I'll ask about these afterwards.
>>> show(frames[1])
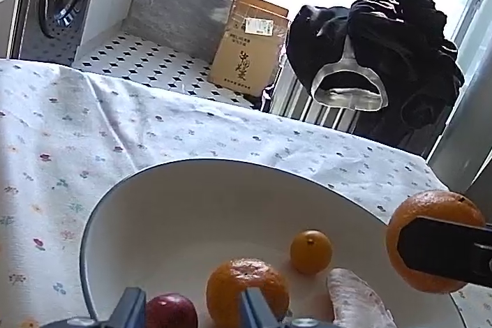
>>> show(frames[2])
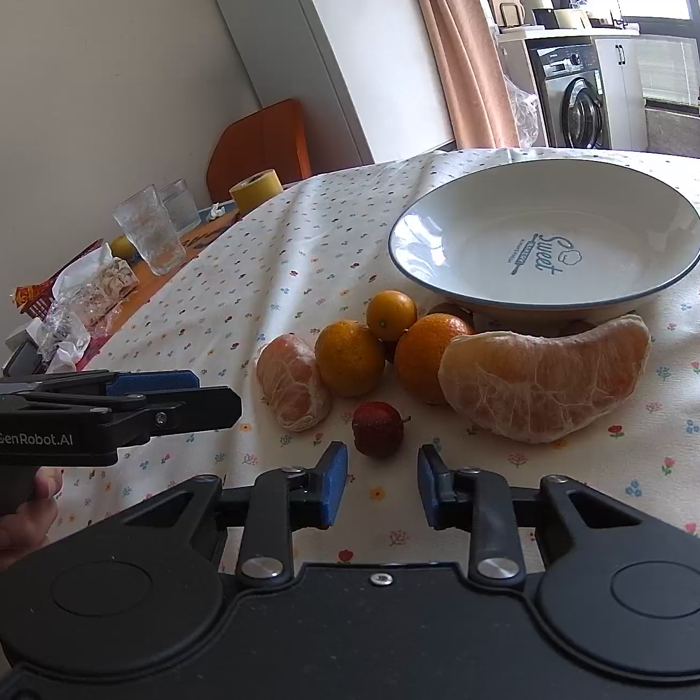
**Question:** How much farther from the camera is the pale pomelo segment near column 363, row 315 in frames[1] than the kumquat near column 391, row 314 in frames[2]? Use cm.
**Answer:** 6.1 cm

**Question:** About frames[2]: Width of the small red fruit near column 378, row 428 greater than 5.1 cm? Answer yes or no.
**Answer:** no

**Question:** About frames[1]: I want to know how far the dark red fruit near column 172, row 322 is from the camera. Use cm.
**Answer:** approximately 21.2 cm

